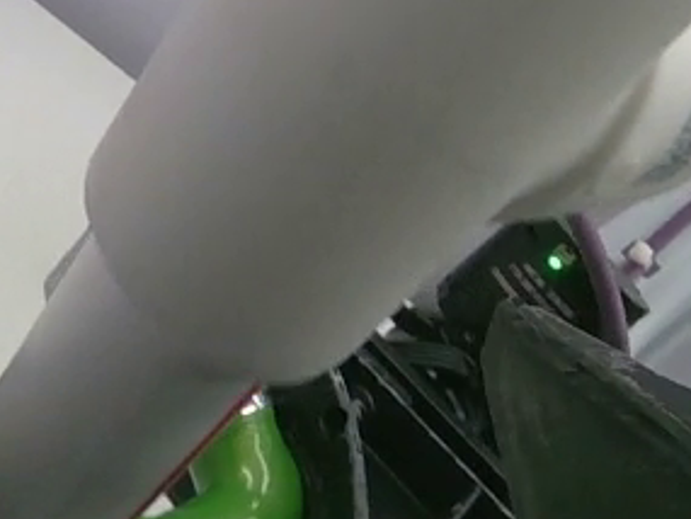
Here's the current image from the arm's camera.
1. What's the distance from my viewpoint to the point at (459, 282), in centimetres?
It's about 34.5 centimetres away.
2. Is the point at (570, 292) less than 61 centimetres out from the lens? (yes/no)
Yes
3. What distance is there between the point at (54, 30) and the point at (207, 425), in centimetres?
Approximately 84.1 centimetres.
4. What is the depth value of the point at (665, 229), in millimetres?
The point at (665, 229) sits about 434 millimetres away.
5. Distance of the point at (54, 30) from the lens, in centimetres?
It's about 86.5 centimetres away.
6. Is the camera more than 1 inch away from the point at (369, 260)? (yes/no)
Yes
